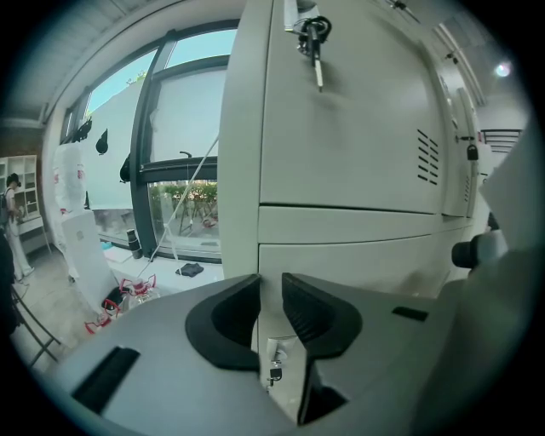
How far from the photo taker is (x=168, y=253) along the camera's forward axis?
870mm

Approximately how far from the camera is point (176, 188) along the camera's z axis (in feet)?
2.695

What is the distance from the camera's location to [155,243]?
34.24 inches

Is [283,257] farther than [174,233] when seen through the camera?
No

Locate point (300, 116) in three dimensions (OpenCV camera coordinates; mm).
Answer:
(26, -87, 97)

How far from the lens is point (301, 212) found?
0.364 feet

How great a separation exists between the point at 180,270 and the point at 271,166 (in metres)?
1.008

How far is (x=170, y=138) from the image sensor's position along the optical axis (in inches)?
27.12

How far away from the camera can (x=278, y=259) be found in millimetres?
116

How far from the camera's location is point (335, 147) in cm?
10.3

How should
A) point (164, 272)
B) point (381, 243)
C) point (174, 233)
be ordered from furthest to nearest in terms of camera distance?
1. point (174, 233)
2. point (164, 272)
3. point (381, 243)

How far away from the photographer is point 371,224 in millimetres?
117

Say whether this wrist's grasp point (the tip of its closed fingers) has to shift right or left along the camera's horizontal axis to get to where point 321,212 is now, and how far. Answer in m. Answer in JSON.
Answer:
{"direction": "right", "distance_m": 0.038}

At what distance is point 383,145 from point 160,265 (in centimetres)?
125.2

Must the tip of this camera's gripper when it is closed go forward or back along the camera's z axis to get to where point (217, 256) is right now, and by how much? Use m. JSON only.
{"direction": "forward", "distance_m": 0.791}

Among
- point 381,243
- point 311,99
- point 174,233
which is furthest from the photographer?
point 174,233

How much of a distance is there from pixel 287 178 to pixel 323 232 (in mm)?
60

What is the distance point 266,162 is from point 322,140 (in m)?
0.054

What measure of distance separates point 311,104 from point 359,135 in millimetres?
57

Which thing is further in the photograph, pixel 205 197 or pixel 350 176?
pixel 205 197

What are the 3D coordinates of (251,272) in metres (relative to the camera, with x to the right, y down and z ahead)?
(-0.019, 0.056, 0.117)

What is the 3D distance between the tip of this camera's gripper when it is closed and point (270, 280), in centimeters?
1.5

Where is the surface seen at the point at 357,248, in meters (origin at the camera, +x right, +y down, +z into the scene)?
(0.093, 0.037, 0.121)

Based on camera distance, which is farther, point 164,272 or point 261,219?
point 164,272

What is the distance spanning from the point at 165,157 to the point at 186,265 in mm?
799

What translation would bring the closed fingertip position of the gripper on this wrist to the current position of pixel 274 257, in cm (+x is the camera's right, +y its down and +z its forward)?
(-0.5, -1.3, 0.6)

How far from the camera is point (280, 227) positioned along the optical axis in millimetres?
112
